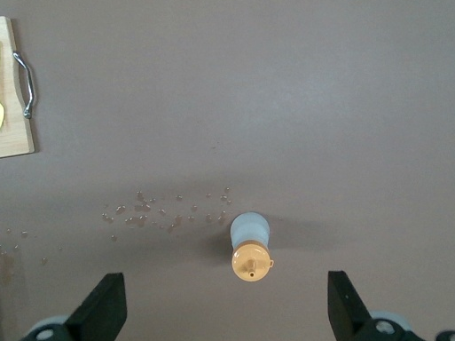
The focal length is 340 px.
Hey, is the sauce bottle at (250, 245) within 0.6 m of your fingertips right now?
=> yes
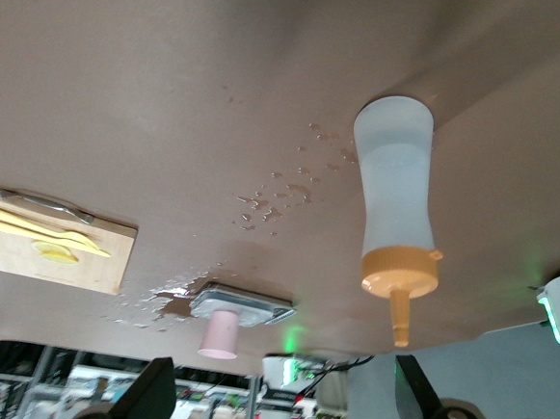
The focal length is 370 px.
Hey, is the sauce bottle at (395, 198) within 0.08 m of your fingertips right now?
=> no
